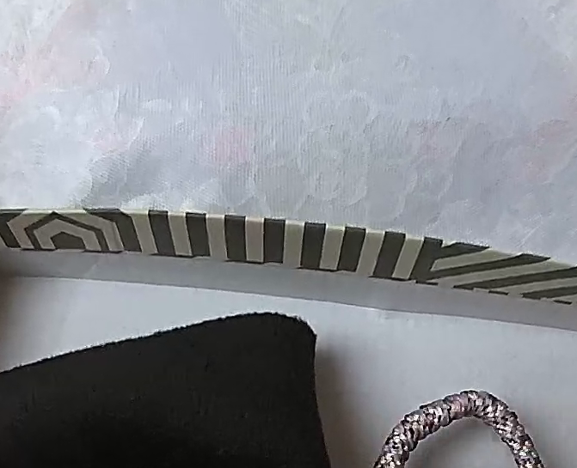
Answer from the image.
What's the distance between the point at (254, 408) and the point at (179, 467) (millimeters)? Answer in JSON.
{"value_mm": 21}
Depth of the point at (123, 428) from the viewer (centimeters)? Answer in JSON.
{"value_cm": 10.4}
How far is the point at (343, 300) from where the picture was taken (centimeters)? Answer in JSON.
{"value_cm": 15.7}
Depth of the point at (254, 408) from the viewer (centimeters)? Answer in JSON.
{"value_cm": 10.9}
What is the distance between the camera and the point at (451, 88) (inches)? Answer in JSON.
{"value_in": 6.9}
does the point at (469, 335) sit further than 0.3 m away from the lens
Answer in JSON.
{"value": false}
